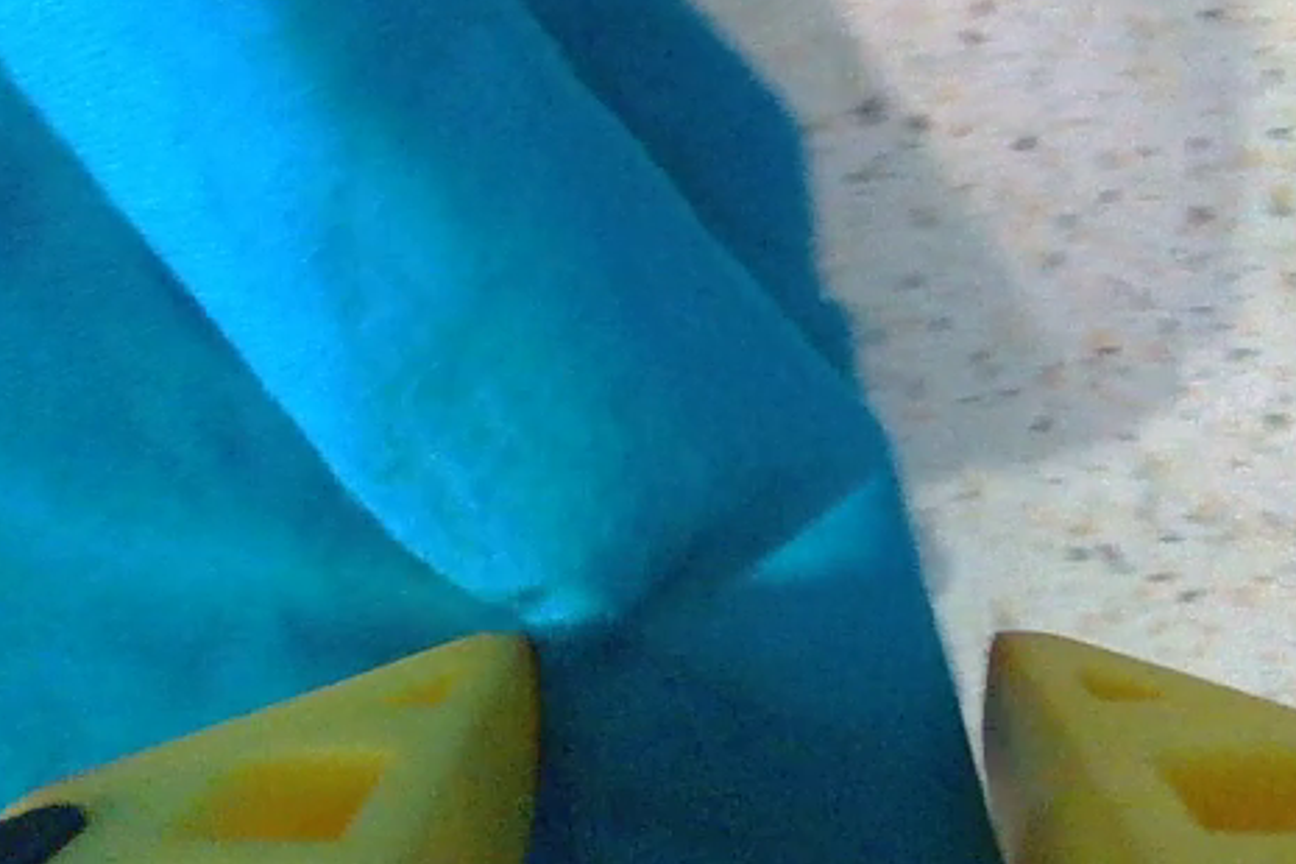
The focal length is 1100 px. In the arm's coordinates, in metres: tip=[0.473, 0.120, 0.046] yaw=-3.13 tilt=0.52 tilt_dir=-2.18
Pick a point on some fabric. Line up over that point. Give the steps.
Fabric: at (335, 302)
Spot straight below the gripper: (739, 662)
Gap right in the picture: about -0.034 m
Gap up in the picture: about 0.033 m
Picture right, in the arm's axes = (cos(yaw), sin(yaw)) = (cos(-3.13), sin(-3.13)) = (-1.000, -0.012)
Picture up, in the arm's axes = (-sin(yaw), cos(yaw)) = (0.012, -1.000)
Move = gap right * picture right + gap up * picture up = -0.034 * (-1.000, -0.012) + 0.033 * (0.012, -1.000) = (0.034, -0.033) m
New position = tip + move = (0.473, 0.120) + (0.034, -0.033) = (0.507, 0.087) m
Length of the move = sqrt(0.034^2 + (-0.033)^2) = 0.047 m
Lined up already (within 0.02 m)? 0.047 >= 0.02, so no
